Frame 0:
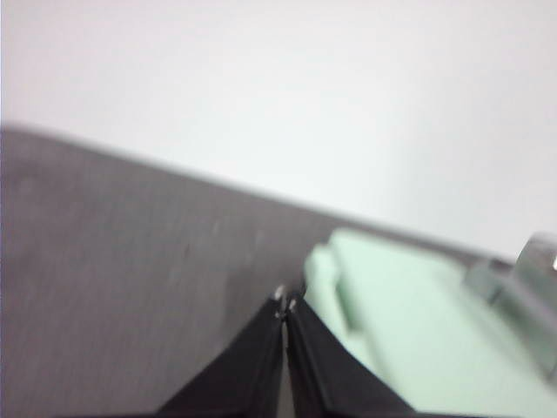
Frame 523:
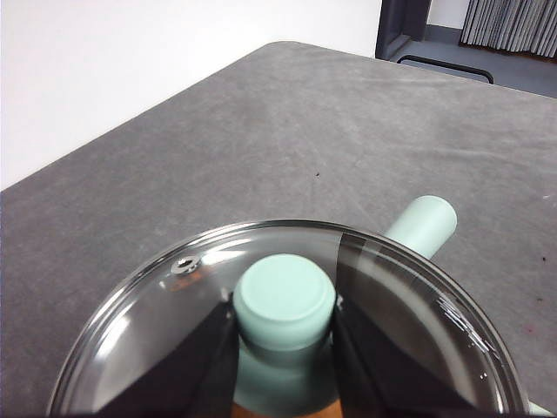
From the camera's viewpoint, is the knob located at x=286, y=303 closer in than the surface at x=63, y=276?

Yes.

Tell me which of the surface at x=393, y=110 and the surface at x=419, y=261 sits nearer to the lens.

The surface at x=419, y=261.

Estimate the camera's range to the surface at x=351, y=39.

1.109 m.

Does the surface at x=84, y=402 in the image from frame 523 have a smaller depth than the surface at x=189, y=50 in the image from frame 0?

Yes.

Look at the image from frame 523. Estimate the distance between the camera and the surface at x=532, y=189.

0.451 m.

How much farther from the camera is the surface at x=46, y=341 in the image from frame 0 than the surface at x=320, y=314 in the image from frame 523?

0.186 m.

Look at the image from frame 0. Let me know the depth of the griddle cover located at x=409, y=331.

0.295 m.

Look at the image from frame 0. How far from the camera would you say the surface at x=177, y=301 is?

0.384 m.

